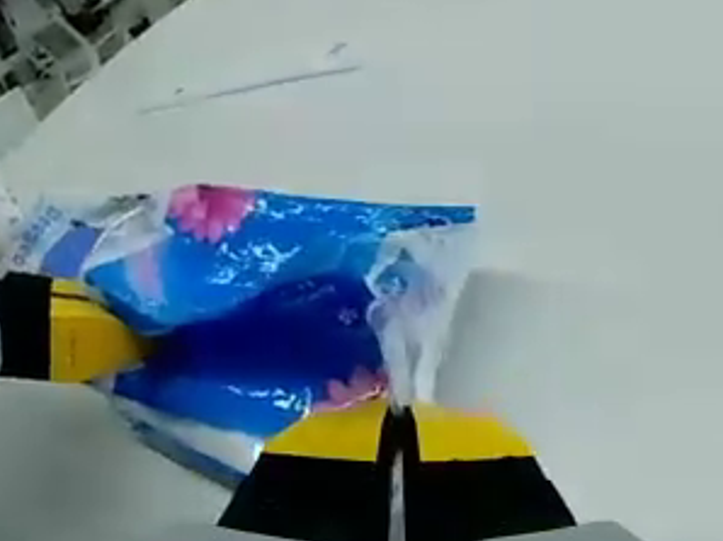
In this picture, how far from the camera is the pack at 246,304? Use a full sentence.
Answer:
The pack at 246,304 lies at roughly 16.4 cm from the camera.
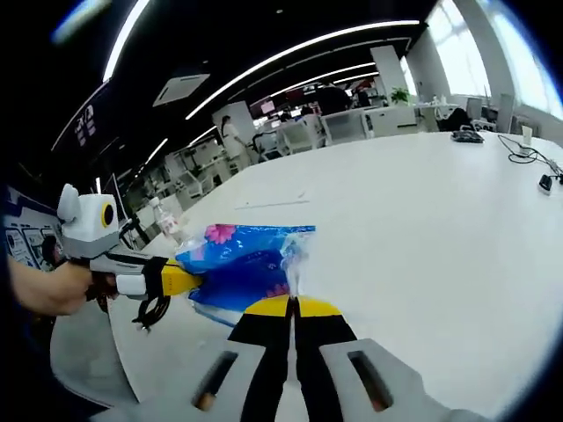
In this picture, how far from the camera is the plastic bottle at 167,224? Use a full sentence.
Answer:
The plastic bottle at 167,224 lies at roughly 43.7 cm from the camera.
